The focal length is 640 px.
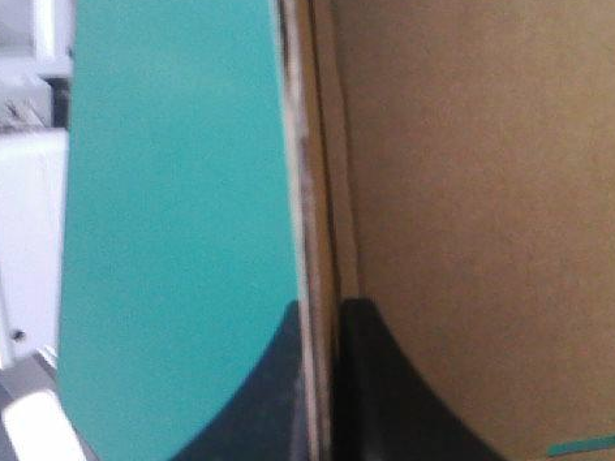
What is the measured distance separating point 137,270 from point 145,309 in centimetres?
3.3

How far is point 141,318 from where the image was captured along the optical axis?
0.542 metres

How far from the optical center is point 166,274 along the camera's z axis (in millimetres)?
500

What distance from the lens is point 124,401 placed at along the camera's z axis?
1.955ft

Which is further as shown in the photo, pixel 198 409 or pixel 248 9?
pixel 198 409

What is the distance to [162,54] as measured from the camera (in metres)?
0.433

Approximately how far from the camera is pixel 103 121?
0.510 m

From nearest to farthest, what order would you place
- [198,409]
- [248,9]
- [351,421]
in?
[351,421]
[248,9]
[198,409]

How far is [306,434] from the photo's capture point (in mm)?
79

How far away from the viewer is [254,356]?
1.454 feet

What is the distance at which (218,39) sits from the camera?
389 millimetres

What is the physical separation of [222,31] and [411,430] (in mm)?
345

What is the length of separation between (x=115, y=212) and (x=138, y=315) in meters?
0.087

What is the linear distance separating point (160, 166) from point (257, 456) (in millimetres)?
415

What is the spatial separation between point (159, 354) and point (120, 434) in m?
0.127

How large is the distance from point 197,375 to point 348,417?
421 mm

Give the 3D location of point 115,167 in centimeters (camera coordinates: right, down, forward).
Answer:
(-15.2, -5.1, 51.6)

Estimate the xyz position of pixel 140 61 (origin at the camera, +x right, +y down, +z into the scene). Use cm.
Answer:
(-11.8, -12.0, 45.5)

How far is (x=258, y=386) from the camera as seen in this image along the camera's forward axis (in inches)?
3.47

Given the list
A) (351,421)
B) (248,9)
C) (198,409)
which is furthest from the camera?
(198,409)

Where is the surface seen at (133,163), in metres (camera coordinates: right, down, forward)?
(-0.132, -0.052, 0.495)

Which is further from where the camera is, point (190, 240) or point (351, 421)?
point (190, 240)

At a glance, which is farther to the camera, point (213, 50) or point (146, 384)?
point (146, 384)
